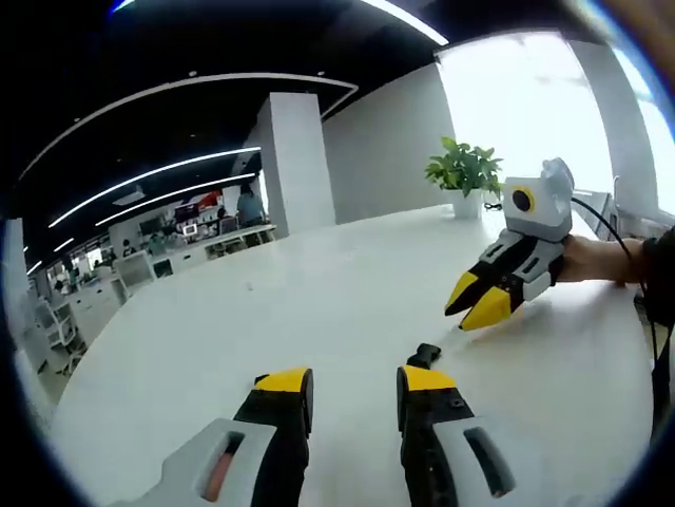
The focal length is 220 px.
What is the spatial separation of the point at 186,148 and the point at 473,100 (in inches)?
186.84

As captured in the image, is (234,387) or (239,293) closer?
(234,387)

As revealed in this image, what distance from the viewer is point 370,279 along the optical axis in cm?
35.3

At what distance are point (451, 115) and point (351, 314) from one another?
2871 mm

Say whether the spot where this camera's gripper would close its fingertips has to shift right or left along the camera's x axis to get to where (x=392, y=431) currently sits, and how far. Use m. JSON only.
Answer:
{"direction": "right", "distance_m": 0.031}

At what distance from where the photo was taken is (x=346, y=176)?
3.805 metres

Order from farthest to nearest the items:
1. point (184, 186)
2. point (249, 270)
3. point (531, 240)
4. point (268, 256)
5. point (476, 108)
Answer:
1. point (184, 186)
2. point (476, 108)
3. point (268, 256)
4. point (249, 270)
5. point (531, 240)

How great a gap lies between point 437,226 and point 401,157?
100.37 inches

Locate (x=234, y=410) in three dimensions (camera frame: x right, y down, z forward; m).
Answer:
(-0.087, 0.110, 0.130)

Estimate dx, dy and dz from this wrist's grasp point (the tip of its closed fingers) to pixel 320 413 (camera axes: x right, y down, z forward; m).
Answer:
(-0.017, 0.052, 0.007)

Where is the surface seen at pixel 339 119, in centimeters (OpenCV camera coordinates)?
(-15.5, -269.8, 348.3)

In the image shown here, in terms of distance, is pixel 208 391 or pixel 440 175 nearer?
pixel 208 391

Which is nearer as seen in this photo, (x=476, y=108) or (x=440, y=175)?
(x=440, y=175)

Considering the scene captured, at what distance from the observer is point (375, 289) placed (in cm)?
31.5

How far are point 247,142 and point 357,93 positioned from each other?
239.6 centimetres

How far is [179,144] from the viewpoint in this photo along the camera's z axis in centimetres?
278.4

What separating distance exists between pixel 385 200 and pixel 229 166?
12.906 feet

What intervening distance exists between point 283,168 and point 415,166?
5.743 feet

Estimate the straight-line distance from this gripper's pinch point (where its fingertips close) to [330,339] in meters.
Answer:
0.095

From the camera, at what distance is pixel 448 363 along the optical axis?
0.524ft

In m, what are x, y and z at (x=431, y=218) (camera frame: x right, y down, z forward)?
(0.376, -0.216, 0.933)

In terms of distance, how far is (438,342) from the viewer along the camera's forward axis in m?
0.188

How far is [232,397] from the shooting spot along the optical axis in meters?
0.142

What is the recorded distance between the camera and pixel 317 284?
35.9 centimetres

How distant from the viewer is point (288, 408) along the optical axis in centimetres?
6.9

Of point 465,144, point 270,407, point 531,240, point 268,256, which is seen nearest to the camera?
point 270,407

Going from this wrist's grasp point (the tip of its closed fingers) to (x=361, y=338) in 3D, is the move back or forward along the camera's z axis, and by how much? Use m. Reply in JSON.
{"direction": "forward", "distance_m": 0.089}
